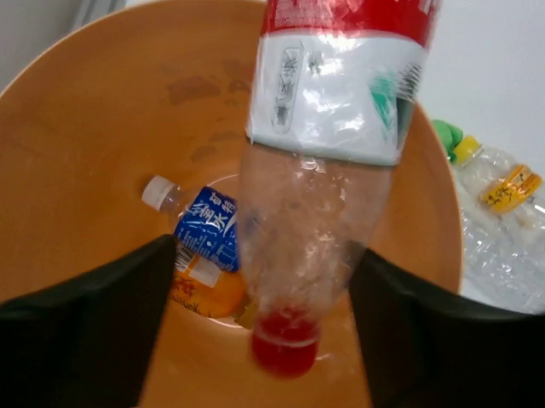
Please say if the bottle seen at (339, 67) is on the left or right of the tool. right
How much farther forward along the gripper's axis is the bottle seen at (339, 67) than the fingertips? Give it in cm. 1.5
